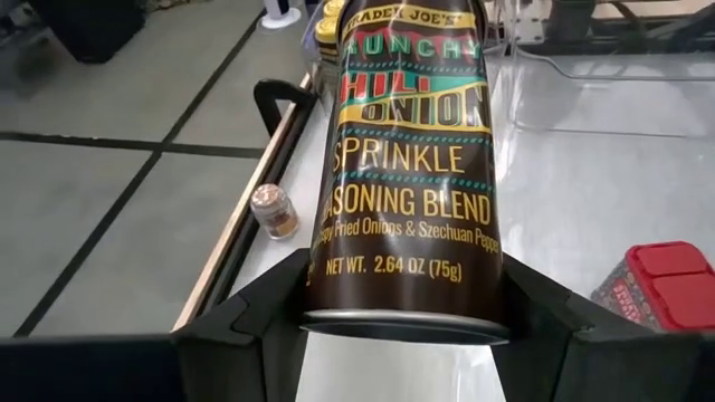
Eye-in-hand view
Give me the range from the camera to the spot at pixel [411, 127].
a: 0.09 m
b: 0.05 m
a
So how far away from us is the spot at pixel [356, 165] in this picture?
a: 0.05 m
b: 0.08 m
b
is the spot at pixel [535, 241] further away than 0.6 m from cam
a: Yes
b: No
b
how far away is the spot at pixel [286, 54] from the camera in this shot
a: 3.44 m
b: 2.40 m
b
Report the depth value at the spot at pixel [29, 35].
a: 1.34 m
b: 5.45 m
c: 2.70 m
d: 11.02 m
c
